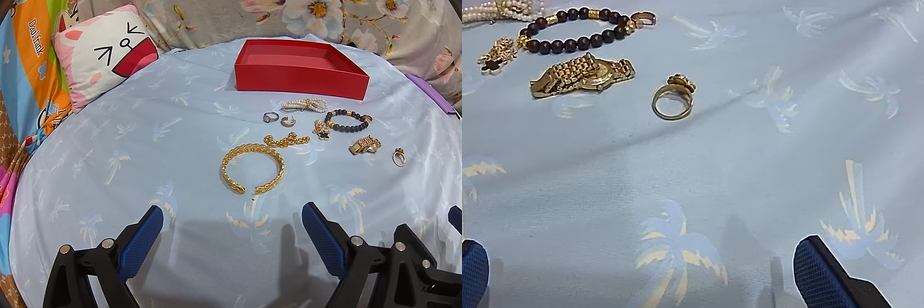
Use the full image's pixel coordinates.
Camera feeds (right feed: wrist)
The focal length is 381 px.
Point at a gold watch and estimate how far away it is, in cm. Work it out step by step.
Pixel: (583, 76)
Endpoints: (539, 78), (633, 68)
Apparent size = √((633 - 539)² + (78 - 68)²) = 95 px
Actual size ≈ 5.3 cm
Distance from the camera = focal length · actual size / apparent size = 381 · 5.3 / 95 = 21.3 cm
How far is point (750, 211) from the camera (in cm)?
14.9
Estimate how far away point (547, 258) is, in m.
0.135
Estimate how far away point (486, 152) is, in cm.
17.0
